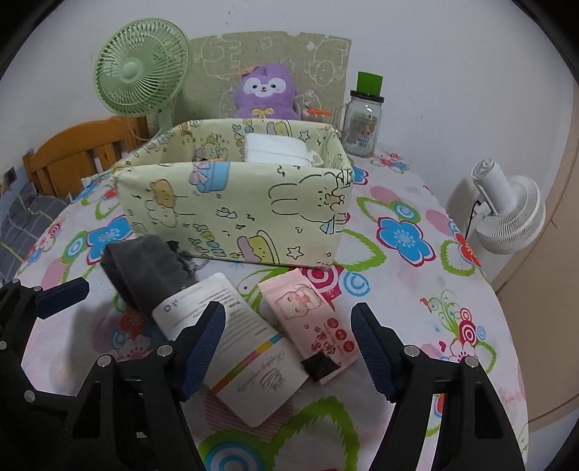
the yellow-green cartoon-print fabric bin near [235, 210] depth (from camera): 15.5 centimeters
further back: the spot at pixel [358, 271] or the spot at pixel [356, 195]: the spot at pixel [356, 195]
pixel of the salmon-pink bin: no salmon-pink bin in this image
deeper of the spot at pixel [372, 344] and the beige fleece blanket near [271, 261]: not in view
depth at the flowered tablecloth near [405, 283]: 19.6 centimeters
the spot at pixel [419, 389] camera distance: 5.1 centimeters
